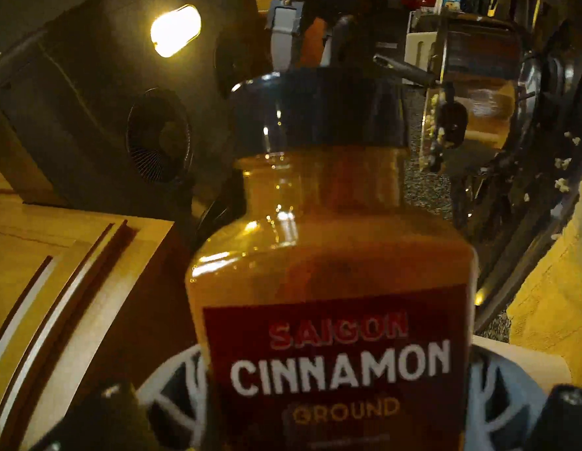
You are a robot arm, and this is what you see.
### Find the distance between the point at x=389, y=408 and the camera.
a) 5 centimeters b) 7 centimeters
b) 7 centimeters

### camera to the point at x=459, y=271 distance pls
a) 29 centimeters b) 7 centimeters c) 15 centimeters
b) 7 centimeters

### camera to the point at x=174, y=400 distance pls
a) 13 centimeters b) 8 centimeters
b) 8 centimeters

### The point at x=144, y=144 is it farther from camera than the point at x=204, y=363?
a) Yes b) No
a) Yes

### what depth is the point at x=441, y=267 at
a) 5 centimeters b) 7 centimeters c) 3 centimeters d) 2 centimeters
b) 7 centimeters

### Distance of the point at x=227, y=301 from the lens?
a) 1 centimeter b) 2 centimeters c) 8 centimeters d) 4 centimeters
c) 8 centimeters

